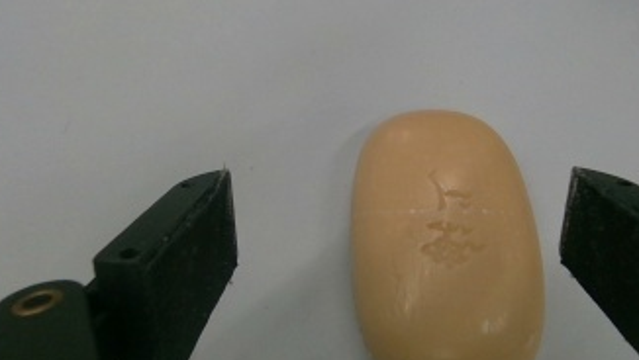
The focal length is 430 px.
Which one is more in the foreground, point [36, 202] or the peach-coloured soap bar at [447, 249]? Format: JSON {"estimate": "peach-coloured soap bar at [447, 249]"}
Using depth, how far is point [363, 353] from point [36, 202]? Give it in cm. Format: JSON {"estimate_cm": 13.1}
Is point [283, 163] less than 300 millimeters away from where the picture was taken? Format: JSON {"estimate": true}
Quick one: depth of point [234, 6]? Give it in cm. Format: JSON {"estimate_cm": 20.4}
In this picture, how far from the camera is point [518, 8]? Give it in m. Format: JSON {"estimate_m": 0.189}
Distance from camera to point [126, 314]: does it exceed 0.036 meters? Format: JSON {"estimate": true}
